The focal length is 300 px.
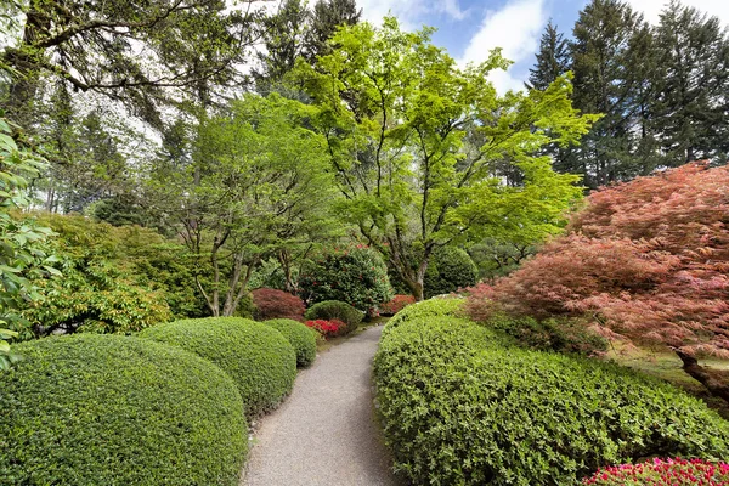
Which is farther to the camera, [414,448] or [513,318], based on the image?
[513,318]

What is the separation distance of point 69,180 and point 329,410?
454 centimetres

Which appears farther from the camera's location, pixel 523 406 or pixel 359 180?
pixel 359 180

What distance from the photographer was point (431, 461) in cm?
236

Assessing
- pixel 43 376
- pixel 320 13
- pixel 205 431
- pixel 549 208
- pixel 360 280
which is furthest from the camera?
pixel 320 13

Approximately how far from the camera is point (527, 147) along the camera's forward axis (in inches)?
310

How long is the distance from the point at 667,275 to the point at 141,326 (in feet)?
19.9

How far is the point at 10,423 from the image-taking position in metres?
1.59

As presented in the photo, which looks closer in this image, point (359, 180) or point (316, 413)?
point (316, 413)

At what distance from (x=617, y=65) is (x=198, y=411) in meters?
24.9

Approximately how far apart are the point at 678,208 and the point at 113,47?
26.7 feet

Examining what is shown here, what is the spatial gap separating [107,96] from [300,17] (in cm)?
357

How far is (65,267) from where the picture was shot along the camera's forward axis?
3.97m

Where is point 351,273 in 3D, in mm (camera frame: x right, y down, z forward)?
(-403, 978, 9359)

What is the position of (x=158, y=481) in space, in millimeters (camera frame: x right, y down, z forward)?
(-1291, 1497, 1858)

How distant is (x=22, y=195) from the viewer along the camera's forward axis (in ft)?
4.05

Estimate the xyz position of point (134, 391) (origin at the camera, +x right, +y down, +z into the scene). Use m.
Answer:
(-1.63, 1.05, 2.10)

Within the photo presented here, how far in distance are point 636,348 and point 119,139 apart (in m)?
6.94

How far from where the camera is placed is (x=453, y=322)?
14.3 ft

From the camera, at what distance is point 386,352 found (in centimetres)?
421

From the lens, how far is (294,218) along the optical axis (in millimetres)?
6809

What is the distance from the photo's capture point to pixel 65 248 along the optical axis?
4254mm

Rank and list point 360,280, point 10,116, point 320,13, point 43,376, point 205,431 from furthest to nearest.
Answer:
point 320,13
point 360,280
point 10,116
point 205,431
point 43,376
